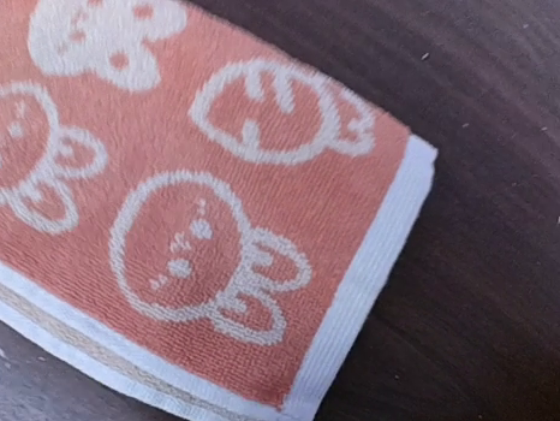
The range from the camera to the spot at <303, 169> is 13.5cm.
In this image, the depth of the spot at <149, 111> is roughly 13.4cm.
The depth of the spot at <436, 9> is 18.4cm.
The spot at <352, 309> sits 13.3cm from the camera.
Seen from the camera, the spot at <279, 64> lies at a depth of 13.7cm.
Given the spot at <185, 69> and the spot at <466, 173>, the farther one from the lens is the spot at <466, 173>.
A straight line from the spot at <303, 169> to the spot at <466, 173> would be 8.0cm long.
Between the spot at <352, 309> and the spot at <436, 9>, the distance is 15.9cm.
